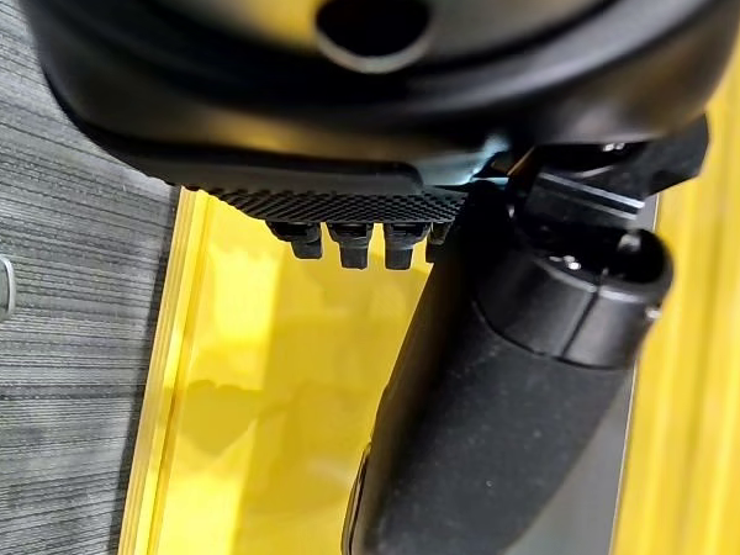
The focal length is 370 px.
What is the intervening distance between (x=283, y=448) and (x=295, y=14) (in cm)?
49.8

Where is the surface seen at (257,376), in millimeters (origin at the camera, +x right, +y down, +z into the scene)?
(-132, 117, 440)

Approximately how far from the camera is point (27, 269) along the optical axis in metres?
0.451

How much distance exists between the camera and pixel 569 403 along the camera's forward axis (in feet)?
0.231

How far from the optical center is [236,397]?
0.424 m

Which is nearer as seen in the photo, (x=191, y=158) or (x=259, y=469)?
(x=191, y=158)

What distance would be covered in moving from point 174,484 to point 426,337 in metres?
0.417

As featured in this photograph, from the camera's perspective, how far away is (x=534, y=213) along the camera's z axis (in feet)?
0.216

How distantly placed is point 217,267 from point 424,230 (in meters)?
0.315

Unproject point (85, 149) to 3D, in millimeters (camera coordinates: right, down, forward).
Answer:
(-358, -160, 487)

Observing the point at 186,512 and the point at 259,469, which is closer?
the point at 186,512

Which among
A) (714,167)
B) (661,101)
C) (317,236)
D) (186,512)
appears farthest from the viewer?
(186,512)

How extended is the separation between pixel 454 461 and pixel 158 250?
57.1cm

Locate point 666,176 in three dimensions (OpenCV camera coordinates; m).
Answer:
(0.052, -0.017, 0.063)

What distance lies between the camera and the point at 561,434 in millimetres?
74

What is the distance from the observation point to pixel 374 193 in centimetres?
7.2

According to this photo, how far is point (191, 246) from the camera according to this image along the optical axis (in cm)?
43.3

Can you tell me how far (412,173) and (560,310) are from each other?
3.4cm

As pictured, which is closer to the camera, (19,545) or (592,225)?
(592,225)

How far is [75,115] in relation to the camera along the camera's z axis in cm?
5.6

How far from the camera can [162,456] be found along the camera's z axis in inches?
15.66

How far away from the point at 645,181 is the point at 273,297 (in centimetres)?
42.0

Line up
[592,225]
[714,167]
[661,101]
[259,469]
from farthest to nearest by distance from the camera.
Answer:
[259,469] → [714,167] → [592,225] → [661,101]
